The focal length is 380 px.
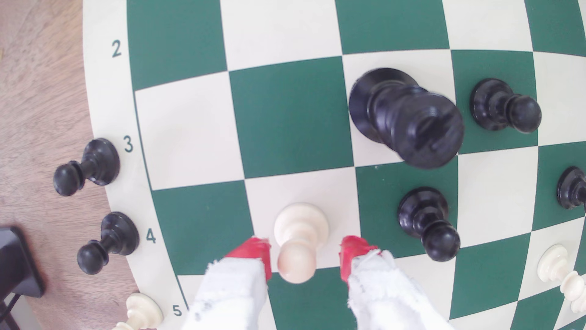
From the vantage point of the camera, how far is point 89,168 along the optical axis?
11.5cm

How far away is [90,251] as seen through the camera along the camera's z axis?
0.11 meters

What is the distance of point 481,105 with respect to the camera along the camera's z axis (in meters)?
0.11

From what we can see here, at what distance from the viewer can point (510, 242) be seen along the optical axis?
0.13m

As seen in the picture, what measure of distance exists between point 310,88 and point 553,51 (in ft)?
0.33

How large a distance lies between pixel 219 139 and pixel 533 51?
0.12 m

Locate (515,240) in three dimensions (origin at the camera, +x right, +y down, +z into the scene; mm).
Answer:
(87, 28, 133)

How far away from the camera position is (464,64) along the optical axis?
116 millimetres

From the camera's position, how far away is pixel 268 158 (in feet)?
0.42

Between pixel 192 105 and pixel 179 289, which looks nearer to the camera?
pixel 192 105

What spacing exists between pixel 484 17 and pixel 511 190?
0.07 meters

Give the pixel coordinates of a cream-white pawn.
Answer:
(299, 235)

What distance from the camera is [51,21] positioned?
4.45 inches

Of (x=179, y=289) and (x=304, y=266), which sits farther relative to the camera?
(x=179, y=289)

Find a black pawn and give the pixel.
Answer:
(428, 222)

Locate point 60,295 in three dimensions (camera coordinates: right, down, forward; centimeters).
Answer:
(-13.9, 6.9, 15.3)

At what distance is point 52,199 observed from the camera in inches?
5.37

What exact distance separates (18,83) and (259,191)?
0.440ft
